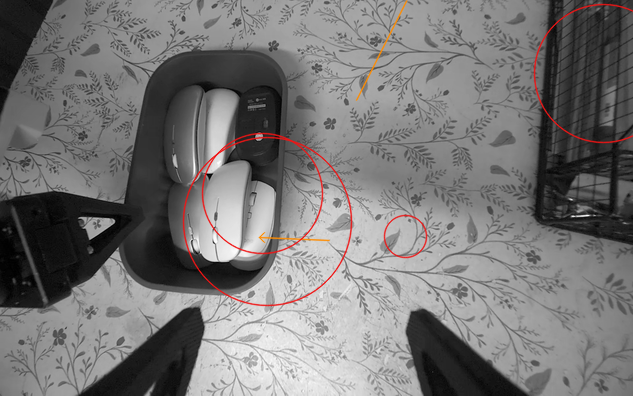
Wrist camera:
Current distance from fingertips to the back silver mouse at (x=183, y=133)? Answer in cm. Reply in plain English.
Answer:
24.6 cm, roughly.
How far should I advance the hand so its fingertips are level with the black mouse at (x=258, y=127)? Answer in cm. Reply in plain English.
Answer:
The black mouse at (x=258, y=127): 21.0 cm.
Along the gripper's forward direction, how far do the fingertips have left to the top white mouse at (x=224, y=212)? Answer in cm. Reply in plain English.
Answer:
14.0 cm from the fingertips.
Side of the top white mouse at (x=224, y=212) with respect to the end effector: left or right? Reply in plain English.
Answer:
Left.
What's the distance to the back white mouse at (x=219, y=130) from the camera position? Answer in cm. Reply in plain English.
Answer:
27.6 cm, roughly.
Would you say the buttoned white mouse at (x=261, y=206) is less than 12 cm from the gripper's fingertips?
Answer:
No.
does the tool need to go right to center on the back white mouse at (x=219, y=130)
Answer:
No.
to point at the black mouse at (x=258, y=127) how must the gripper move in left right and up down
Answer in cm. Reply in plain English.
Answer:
Shift 6.2 cm to the left and 3.7 cm up.
